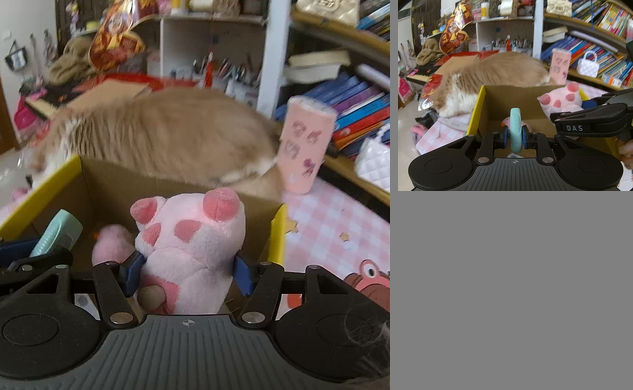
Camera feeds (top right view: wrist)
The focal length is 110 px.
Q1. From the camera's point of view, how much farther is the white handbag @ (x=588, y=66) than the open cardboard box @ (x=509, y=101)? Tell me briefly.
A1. Close to 198 mm.

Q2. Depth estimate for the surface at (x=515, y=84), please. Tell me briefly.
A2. Roughly 379 mm from the viewpoint.

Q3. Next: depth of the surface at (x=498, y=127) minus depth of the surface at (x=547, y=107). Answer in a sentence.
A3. It's 96 mm farther away.

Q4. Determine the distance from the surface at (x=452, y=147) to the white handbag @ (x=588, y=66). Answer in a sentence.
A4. The distance is about 620 mm.

